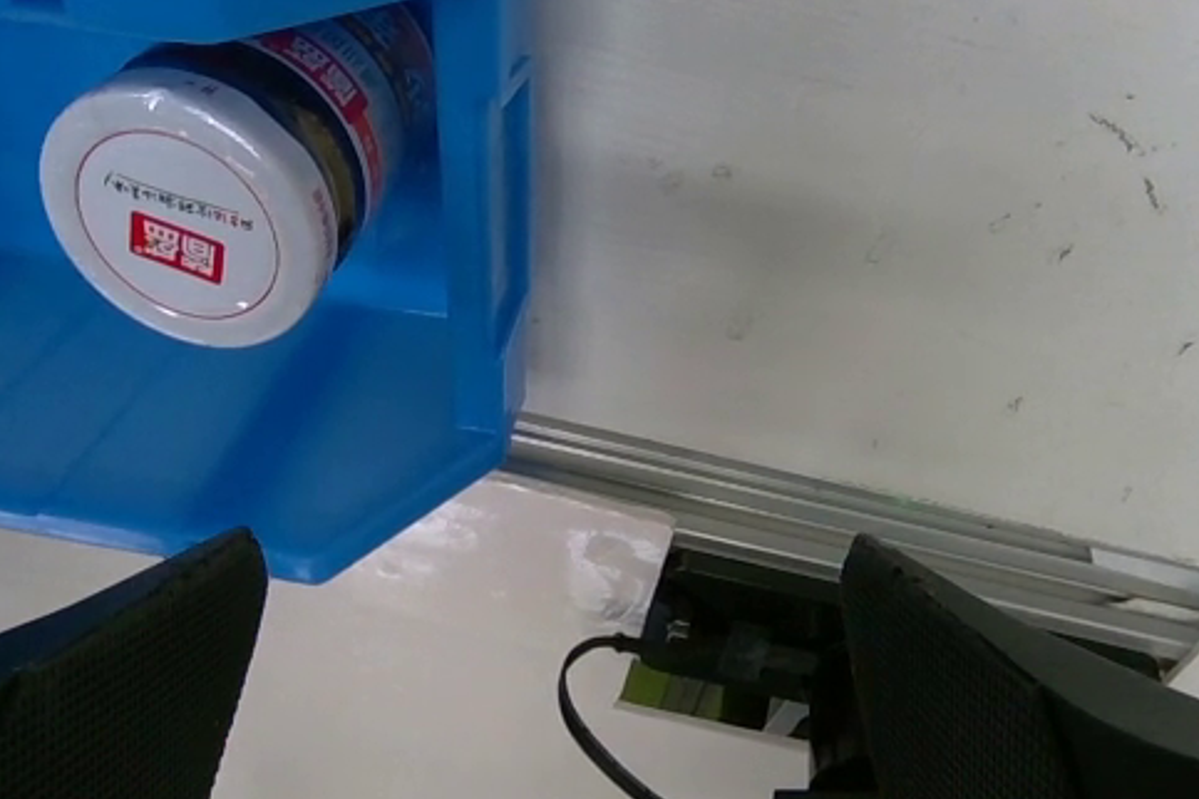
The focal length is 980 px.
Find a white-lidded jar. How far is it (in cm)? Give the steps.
Pixel: (212, 179)
Edge pixels: (50, 223), (400, 162)
Apparent size = √((400 - 50)² + (223 - 162)²) = 355 px
Actual size ≈ 7.7 cm
Distance from the camera = focal length × actual size / apparent size = 980 × 7.7 / 355 = 21.3 cm
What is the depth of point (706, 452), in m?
0.353
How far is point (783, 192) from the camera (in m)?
0.284
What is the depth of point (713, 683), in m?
0.441
